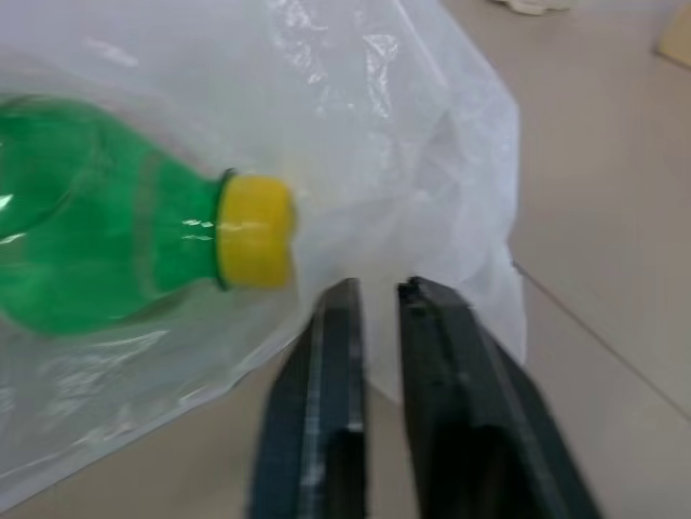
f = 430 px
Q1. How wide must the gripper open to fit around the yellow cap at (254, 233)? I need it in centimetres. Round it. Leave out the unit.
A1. 2

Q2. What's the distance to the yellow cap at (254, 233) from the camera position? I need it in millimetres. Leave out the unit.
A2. 100

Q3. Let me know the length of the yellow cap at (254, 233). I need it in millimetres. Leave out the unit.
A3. 29

